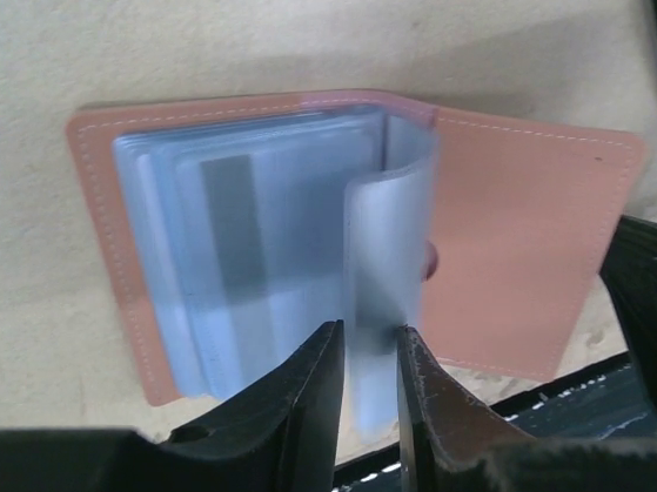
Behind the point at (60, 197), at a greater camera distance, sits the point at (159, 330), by one inch.
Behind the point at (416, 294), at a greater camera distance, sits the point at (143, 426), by two inches.
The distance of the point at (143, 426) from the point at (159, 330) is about two inches.
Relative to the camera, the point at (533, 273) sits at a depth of six inches.
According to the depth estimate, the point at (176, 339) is seven inches from the camera.
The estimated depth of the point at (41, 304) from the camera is six inches.
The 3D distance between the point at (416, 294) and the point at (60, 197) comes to four inches.
